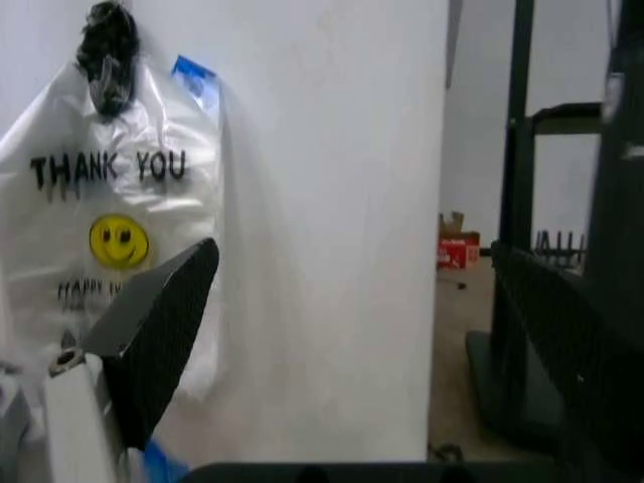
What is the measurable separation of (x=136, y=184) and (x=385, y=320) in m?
0.414

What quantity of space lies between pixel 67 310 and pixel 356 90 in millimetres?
515

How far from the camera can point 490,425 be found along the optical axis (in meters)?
0.748

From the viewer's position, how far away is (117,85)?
463 millimetres

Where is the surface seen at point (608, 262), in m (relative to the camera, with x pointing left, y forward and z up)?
(-0.350, 0.389, -0.014)

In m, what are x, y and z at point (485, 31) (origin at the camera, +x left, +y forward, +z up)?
(-1.138, 2.197, 1.091)

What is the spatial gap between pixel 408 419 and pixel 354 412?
95mm

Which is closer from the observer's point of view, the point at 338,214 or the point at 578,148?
the point at 338,214

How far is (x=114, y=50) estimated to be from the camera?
0.452 meters

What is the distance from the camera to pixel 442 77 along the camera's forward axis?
51.6 cm

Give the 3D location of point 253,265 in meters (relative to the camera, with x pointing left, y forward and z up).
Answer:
(0.105, 0.533, -0.023)

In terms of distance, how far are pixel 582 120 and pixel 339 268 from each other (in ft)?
2.202

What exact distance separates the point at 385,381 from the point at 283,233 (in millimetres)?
259

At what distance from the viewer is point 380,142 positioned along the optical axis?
0.523m

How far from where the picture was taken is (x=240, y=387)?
1.820 ft

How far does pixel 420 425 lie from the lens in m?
0.575

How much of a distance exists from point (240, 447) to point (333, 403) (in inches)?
6.75

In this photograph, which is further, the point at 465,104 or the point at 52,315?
the point at 465,104

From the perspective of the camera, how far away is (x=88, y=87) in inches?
18.30

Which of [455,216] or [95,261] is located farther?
[455,216]

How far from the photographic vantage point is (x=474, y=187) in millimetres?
2364
